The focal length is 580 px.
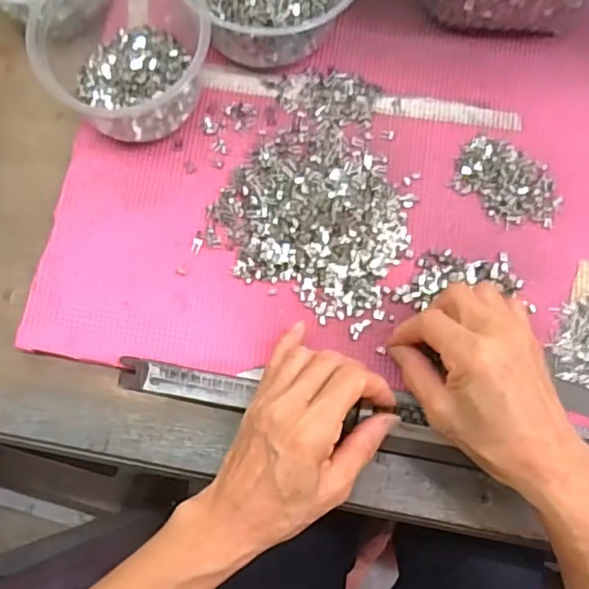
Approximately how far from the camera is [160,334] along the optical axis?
394mm

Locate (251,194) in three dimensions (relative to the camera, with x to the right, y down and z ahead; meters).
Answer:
(-0.030, -0.065, 0.426)

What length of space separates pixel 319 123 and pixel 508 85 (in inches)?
5.86

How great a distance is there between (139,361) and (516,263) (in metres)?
0.27

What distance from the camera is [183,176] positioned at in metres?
0.44

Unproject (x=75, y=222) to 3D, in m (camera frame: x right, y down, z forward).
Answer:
(-0.153, -0.046, 0.420)

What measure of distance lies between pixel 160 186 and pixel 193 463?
0.20m

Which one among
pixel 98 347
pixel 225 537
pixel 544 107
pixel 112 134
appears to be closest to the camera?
pixel 225 537

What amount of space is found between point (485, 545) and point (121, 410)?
0.33 m

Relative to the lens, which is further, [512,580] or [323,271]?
[512,580]

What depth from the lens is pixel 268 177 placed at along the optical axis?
433 millimetres

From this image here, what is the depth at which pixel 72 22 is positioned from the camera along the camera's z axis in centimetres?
46.4

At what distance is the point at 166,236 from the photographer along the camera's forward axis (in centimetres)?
41.9

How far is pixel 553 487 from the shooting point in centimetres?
29.5

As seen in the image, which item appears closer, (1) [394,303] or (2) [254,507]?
(2) [254,507]

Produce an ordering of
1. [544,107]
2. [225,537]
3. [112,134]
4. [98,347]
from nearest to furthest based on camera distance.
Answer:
1. [225,537]
2. [98,347]
3. [112,134]
4. [544,107]

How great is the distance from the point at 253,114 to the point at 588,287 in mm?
267

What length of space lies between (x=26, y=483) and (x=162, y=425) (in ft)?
2.96

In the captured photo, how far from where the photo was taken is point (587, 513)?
0.29 m

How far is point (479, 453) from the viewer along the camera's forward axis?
1.024 feet

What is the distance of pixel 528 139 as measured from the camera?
0.46 meters

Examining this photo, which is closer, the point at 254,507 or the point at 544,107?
the point at 254,507

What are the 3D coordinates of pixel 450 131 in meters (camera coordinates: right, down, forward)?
(0.113, -0.113, 0.460)
